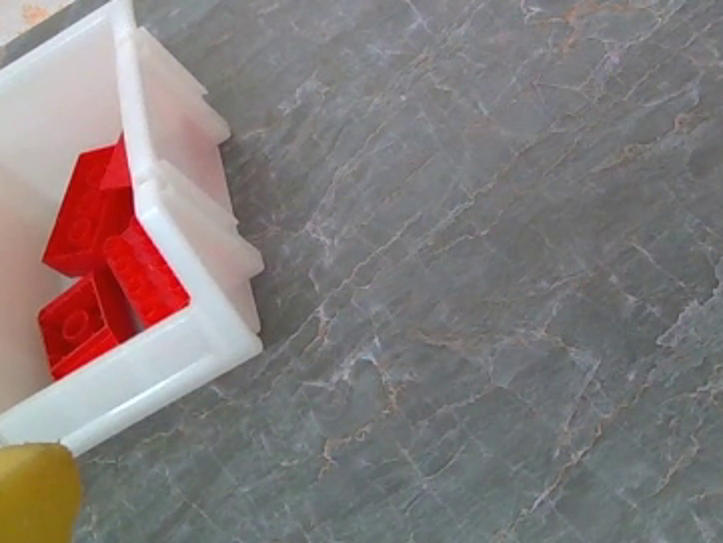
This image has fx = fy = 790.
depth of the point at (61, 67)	388 mm
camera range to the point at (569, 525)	249 mm
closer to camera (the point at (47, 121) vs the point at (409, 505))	the point at (409, 505)
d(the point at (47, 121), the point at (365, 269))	188 mm
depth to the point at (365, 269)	333 mm
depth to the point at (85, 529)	345 mm
